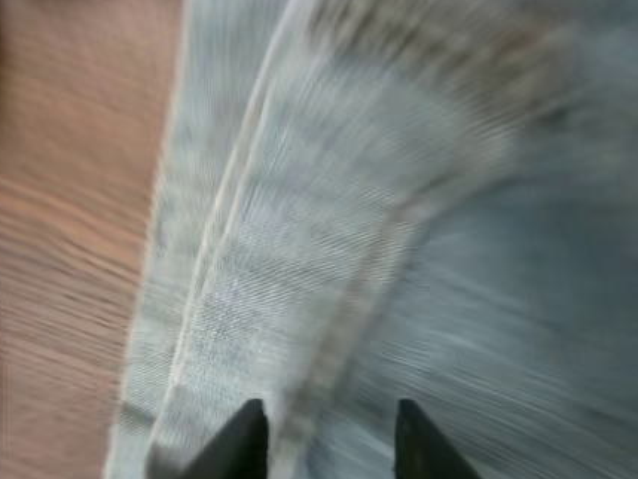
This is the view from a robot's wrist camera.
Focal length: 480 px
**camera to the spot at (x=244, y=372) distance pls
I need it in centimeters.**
approximately 12.0 cm

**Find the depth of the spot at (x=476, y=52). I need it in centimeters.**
approximately 9.5 cm

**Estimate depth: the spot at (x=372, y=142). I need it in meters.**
approximately 0.102 m

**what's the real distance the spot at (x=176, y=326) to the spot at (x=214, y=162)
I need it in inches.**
approximately 1.6 in

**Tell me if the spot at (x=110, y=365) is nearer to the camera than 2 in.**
no

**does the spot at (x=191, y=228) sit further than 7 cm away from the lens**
yes

